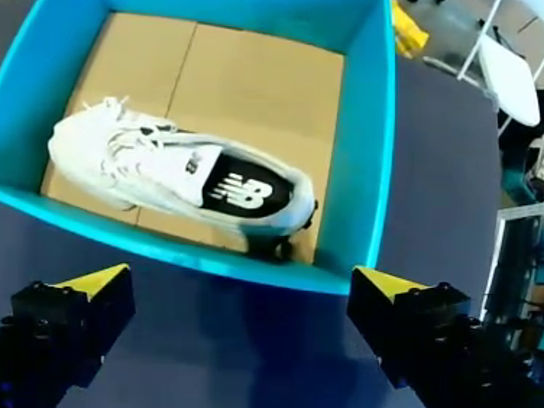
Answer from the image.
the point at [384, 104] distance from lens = 24.3 cm
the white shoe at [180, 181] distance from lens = 23.1 cm
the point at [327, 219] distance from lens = 33.9 cm
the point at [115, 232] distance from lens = 21.3 cm
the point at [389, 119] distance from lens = 23.6 cm
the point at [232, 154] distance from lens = 27.9 cm
